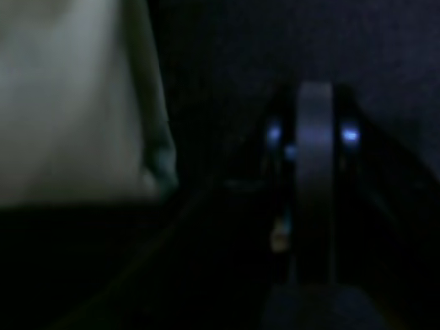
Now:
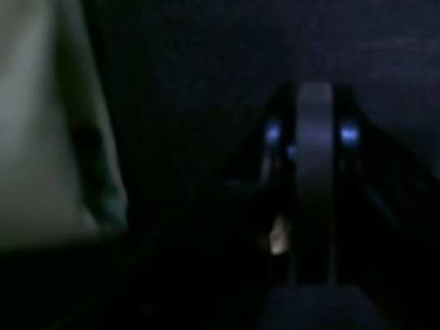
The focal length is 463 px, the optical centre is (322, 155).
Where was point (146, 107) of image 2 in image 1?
[183, 79]
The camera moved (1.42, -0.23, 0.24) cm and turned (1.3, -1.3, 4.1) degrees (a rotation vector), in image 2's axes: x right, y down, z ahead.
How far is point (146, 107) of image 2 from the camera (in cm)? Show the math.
Same point in image 1: (183, 79)
Lens distortion: small
Corrected for the turn = (183, 79) rotated by (-1.3, 1.3, -4.1) degrees = (190, 100)
Shift in x = 190 − 146 = 44 px
Pixels from centre = 190 − 322 = -132 px
Depth = (focal length × move right − pixels from centre × move ahead) ÷ shift = (463 × 1.42 − (-132) × 0.24) ÷ 44 = (657.46 − (-31.68)) ÷ 44 = 689.14 ÷ 44 = 15.7 cm
